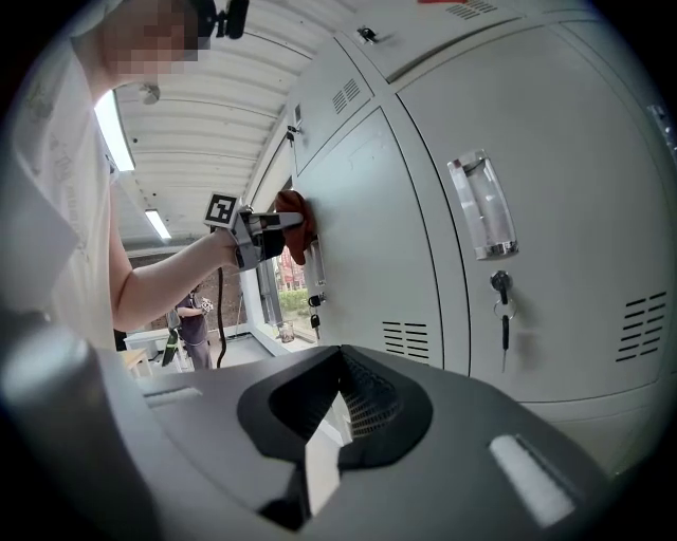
<question>How far away from the viewer does the point at (200, 190) sit?</question>
<answer>~206.1 cm</answer>
<question>From this vantage point, how far off is the point at (258, 241)?</question>
<answer>~29.3 cm</answer>
<question>How far would I have to move to get from the cloth @ (299, 241) to the locker door @ (370, 244) in a straight line?</question>
<answer>~16.2 cm</answer>
<question>depth of the locker door @ (370, 244)</question>
<answer>~20.0 cm</answer>
<question>am i right that the cloth @ (299, 241) is further from camera than the point at (374, 414)</question>
<answer>yes</answer>
